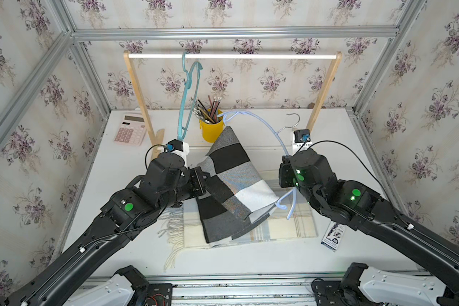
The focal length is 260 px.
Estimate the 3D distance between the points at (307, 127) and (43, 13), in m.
0.963
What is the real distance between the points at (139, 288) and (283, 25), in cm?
94.8
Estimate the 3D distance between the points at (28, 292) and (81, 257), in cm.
8.0
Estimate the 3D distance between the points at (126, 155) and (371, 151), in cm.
102.9
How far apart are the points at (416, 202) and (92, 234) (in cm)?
102.5
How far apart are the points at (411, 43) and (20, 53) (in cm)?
127.1
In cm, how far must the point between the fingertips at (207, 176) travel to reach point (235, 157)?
11.7
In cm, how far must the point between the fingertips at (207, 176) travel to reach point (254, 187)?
13.0
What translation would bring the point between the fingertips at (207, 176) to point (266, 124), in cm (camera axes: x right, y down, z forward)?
17.0, -14.6, 7.1
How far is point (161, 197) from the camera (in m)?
0.537
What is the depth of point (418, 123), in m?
0.921
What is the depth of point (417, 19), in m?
0.909
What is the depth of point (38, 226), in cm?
81.7
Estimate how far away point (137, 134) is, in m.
1.116
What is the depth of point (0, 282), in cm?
67.7
